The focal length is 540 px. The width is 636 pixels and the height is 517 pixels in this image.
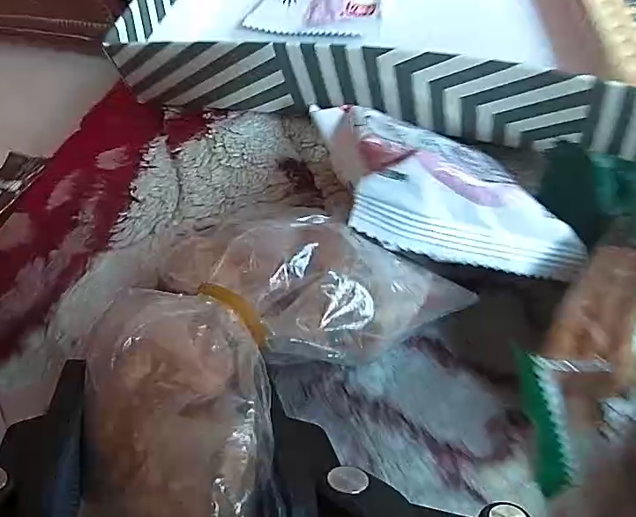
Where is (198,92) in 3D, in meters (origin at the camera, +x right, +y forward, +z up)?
(-0.044, 0.199, 0.064)

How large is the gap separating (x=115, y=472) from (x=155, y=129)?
15.6cm

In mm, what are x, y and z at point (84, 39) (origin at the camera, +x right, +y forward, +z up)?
(-349, 744, 348)

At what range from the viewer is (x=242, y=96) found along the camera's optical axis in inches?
7.59

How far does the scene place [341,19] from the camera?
20.7 cm

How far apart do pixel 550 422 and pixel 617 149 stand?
8.5cm

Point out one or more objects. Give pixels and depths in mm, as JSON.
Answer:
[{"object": "white packet", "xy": [444, 194], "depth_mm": 119}, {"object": "box", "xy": [347, 75], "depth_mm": 166}]

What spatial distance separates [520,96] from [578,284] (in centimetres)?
6.1

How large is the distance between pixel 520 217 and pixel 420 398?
0.186 ft

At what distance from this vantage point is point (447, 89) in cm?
15.7

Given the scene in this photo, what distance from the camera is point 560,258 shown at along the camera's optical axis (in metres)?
0.12

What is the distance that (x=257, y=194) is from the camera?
185mm

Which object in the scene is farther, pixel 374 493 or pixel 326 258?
pixel 326 258

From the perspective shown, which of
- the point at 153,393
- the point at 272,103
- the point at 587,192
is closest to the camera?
the point at 153,393

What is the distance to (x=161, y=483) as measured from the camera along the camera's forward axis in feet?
0.30

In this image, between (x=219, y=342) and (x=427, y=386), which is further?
(x=427, y=386)

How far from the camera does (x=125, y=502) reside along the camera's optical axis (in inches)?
3.62

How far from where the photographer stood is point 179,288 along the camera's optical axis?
0.13m
